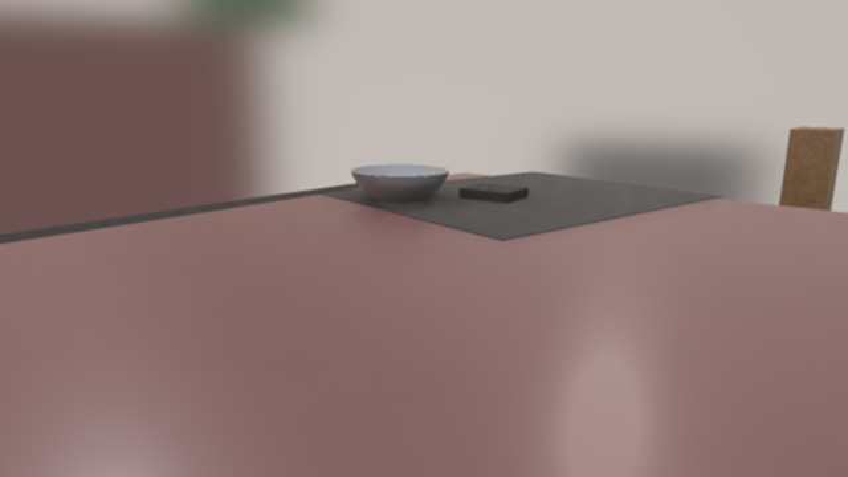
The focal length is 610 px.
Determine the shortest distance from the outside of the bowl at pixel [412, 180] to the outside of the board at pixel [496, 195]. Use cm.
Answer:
3 centimetres.
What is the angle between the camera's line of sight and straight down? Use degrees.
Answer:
77°.
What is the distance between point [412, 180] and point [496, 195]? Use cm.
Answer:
13 centimetres.
